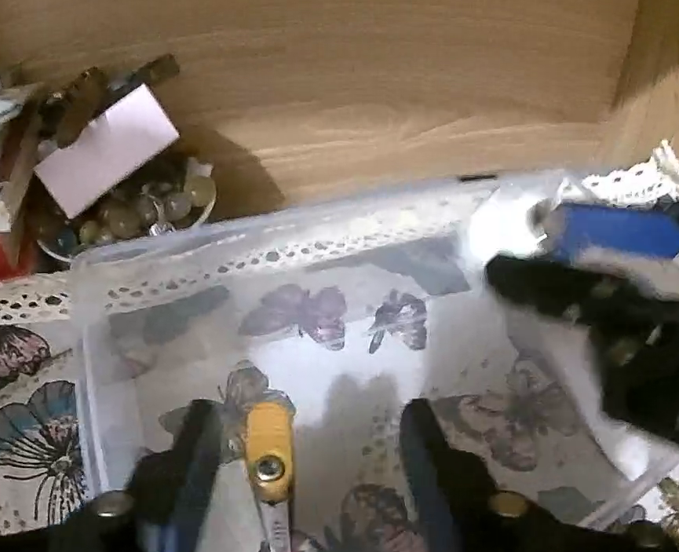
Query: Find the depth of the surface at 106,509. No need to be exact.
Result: approximately 7 centimetres
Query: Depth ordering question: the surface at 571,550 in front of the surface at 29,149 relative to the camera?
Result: yes
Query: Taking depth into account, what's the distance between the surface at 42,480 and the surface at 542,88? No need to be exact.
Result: approximately 45 centimetres
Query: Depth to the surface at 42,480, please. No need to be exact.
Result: approximately 16 centimetres
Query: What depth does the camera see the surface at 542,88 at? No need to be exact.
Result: approximately 38 centimetres
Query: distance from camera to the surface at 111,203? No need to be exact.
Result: approximately 23 centimetres
